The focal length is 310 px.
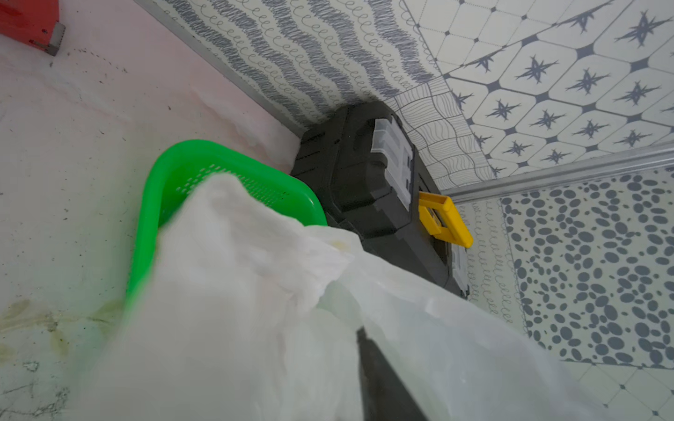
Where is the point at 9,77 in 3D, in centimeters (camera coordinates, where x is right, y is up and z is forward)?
(-29.6, 11.2, 23.3)

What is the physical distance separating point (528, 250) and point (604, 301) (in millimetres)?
136

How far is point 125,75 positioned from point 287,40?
0.228 meters

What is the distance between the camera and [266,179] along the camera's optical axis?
0.372 metres

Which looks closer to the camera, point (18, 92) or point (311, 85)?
point (18, 92)

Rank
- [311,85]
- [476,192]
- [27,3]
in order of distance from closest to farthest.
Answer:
1. [27,3]
2. [311,85]
3. [476,192]

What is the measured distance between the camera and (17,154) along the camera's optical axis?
234 millimetres

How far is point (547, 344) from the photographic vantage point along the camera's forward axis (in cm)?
69.1

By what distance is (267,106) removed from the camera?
22.01 inches

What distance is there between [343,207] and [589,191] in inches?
22.50

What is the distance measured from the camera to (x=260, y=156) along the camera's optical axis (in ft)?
1.636

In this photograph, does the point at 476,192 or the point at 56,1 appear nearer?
the point at 56,1

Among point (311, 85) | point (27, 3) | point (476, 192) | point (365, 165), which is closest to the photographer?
point (27, 3)

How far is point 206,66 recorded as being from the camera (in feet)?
1.399

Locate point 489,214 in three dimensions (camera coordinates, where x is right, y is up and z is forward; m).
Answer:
(0.355, -0.003, 0.826)

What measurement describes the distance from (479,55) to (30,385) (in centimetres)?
62.6

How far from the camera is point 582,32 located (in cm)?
45.8

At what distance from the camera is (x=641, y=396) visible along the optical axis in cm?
61.0

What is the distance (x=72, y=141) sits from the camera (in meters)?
0.272

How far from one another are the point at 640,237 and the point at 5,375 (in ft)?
3.014

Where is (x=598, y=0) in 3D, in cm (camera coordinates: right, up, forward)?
(31.4, 24.2, 41.9)

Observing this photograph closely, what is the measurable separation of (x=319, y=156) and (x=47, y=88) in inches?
14.30

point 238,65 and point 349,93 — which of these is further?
point 349,93
